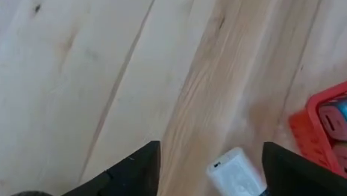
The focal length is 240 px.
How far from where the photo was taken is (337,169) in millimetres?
120

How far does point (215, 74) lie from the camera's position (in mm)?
182

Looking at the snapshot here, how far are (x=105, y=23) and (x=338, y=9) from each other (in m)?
0.183

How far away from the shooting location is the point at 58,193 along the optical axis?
0.570 feet

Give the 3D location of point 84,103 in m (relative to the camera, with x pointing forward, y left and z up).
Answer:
(0.181, 0.064, -0.004)

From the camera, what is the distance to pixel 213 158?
0.577ft

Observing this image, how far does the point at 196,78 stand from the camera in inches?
7.17

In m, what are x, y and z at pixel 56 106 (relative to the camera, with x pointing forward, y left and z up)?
(0.180, 0.084, -0.006)

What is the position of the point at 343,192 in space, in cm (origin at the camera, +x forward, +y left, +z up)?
(5.8, -4.4, -2.4)

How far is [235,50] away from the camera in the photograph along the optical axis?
0.184 meters

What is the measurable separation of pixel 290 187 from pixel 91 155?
140mm

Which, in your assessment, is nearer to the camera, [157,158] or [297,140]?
[157,158]

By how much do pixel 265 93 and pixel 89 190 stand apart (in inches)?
5.97

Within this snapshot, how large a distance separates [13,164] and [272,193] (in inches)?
6.90

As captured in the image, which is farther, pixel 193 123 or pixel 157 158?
pixel 193 123

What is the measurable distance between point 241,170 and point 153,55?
0.103 metres

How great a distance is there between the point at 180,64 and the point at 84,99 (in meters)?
0.075

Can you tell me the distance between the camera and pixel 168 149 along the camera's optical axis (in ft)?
0.579

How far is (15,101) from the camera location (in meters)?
0.181

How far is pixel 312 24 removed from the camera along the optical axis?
18.6 cm

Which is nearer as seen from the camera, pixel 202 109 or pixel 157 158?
pixel 157 158
